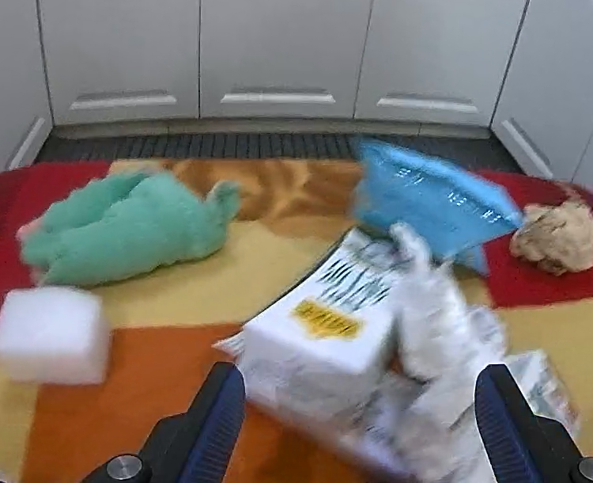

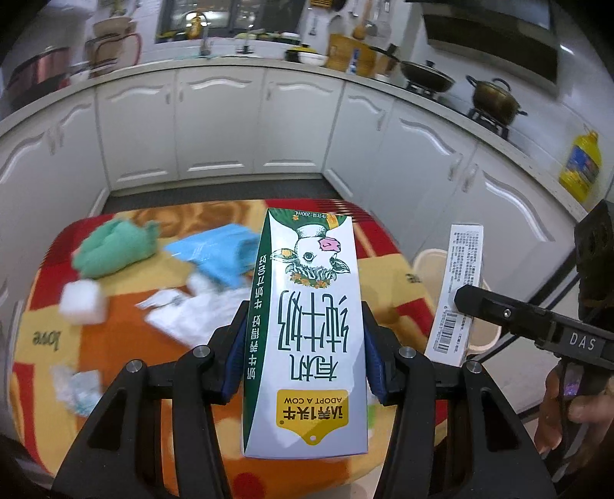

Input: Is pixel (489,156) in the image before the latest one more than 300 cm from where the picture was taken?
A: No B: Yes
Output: A
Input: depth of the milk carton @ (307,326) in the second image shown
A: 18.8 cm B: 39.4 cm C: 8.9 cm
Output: C
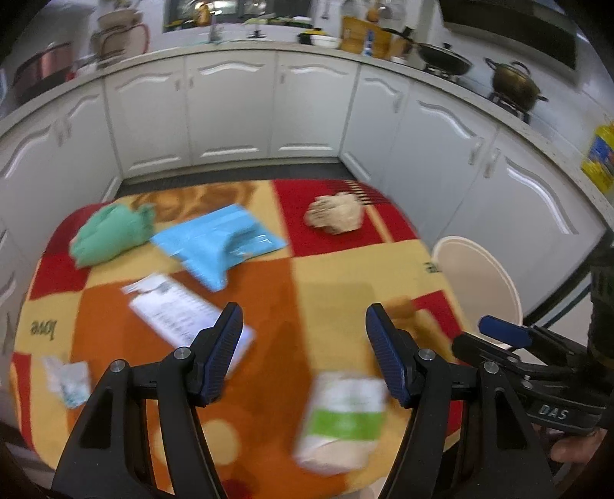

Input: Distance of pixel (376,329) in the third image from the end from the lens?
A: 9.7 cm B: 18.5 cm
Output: B
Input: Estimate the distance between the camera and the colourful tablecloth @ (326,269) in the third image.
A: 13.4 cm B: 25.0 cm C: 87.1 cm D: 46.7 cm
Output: B
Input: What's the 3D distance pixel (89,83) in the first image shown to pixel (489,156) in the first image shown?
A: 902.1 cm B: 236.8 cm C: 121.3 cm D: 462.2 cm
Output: C
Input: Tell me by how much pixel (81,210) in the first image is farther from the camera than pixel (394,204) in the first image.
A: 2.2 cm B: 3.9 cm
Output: B
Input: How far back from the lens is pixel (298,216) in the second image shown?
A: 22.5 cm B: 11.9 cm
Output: B
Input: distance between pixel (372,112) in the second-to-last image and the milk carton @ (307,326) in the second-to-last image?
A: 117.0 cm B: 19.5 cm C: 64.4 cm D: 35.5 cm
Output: A
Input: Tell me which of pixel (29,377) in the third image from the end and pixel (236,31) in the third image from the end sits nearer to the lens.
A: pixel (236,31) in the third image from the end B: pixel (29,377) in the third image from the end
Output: B
